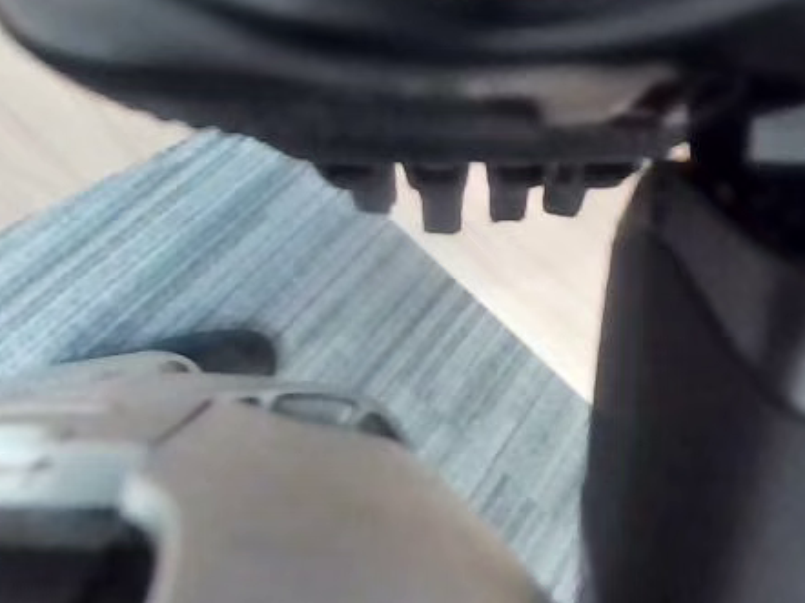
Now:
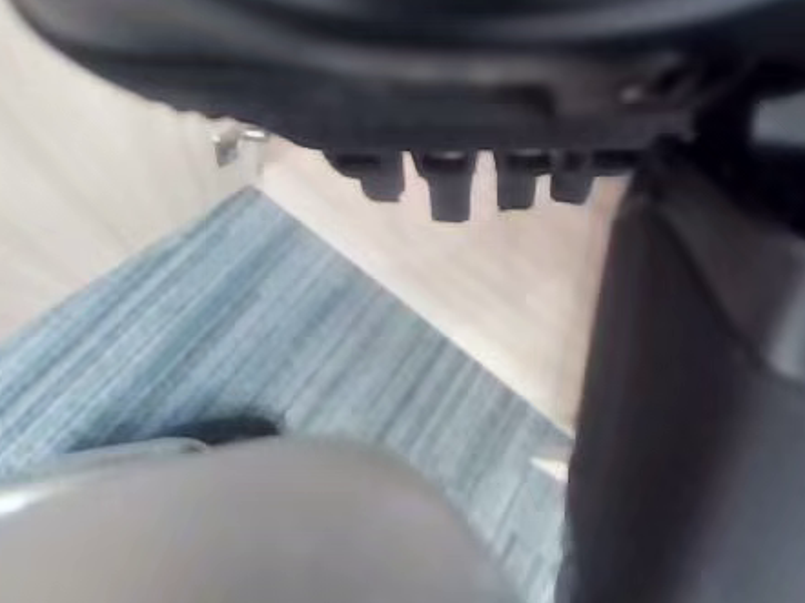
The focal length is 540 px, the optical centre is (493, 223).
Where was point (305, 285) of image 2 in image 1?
[312, 208]
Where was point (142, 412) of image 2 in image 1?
[144, 314]
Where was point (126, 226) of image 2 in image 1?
[131, 126]
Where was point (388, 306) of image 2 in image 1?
[396, 240]
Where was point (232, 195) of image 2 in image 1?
hidden
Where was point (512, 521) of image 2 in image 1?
[504, 463]
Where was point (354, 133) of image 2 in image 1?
on the gripper
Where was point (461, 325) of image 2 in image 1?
[468, 264]
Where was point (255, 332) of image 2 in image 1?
[260, 250]
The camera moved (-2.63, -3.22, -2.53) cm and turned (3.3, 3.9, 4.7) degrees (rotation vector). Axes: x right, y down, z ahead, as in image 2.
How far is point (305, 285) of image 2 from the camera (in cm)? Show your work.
In image 1: (312, 208)
Lens distortion: small
Without the rotation = (312, 208) rotated by (-3.3, -3.9, -4.7) degrees = (271, 256)
Shift in x = 271 - 305 = -34 px
Pixels from centre = 271 - 493 = -222 px
Depth = (focal length * move right - pixels from centre * move ahead) / shift = (540 * (-2.63) - (-222) * (-2.53)) / (-34) = (-1420.2 - 561.66) / (-34) = -1981.86 / (-34) = 58.3 cm
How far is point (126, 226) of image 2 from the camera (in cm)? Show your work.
In image 1: (131, 126)
Lens distortion: small
Without the rotation = (131, 126) rotated by (-3.3, -3.9, -4.7) degrees = (72, 186)
Shift in x = 72 - 126 = -54 px
Pixels from centre = 72 - 493 = -421 px
Depth = (focal length * move right - pixels from centre * move ahead) / shift = (540 * (-2.63) - (-421) * (-2.53)) / (-54) = (-1420.2 - 1065.13) / (-54) = -2485.33 / (-54) = 46.0 cm
